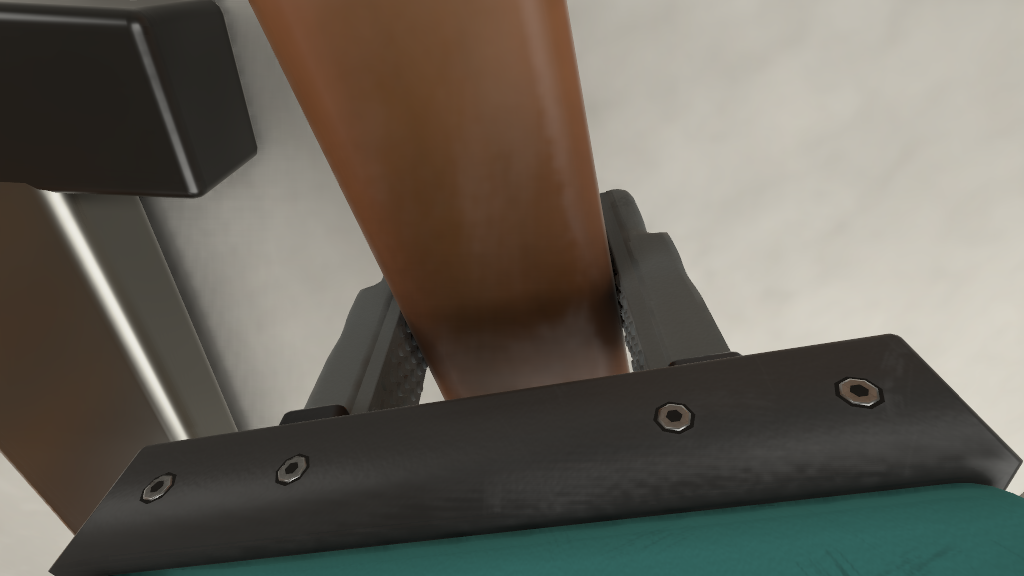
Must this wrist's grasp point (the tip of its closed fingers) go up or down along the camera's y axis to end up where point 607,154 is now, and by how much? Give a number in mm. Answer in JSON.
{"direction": "up", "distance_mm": 43}

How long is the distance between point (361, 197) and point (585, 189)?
0.04 m

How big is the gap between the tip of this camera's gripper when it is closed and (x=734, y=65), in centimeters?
11.9

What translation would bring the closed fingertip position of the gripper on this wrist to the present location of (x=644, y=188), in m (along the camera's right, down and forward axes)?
(0.059, -0.030, 0.068)

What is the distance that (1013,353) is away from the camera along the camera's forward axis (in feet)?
0.90

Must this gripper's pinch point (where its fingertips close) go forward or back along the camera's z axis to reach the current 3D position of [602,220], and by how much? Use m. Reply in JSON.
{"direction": "back", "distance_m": 0.052}

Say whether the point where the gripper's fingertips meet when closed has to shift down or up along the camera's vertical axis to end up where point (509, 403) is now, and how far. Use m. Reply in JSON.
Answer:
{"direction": "down", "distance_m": 0.031}

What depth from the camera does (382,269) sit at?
0.10 m

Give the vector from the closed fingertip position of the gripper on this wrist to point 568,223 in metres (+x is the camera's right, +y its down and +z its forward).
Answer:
(0.010, 0.003, -0.058)

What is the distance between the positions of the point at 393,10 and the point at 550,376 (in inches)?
3.22

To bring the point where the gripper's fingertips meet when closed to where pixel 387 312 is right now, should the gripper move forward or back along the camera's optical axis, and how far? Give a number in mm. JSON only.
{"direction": "back", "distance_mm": 36}

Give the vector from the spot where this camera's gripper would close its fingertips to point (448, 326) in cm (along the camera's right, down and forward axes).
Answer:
(-1.6, 2.4, -4.3)

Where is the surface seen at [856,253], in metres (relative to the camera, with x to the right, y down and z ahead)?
(0.170, -0.017, 0.239)

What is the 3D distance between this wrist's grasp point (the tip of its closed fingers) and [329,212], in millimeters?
118

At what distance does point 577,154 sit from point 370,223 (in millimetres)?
42

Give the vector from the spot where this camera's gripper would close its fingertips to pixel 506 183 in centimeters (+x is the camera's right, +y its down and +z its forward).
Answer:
(-0.2, -0.4, -6.3)

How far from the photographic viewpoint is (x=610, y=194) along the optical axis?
0.14m

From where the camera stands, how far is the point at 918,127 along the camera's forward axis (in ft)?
0.67

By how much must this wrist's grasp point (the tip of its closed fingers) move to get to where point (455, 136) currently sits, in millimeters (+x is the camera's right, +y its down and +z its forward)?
(-11, -11, -68)

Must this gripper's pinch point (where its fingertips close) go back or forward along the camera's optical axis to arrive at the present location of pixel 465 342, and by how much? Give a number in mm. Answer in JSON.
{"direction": "back", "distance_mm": 41}
